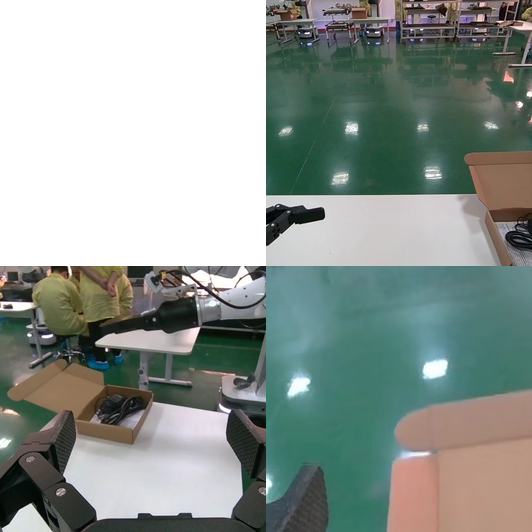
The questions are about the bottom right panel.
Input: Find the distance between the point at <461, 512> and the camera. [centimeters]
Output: Close to 47.0 cm.
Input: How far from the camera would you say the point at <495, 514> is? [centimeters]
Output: The depth is 45.5 cm.
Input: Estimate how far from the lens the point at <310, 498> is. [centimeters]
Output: Depth: 14.0 cm.
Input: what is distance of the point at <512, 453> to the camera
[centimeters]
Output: Depth: 51.0 cm.
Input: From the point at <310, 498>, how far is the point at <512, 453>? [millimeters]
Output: I'd say 399 mm.
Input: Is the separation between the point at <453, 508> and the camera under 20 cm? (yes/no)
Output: No
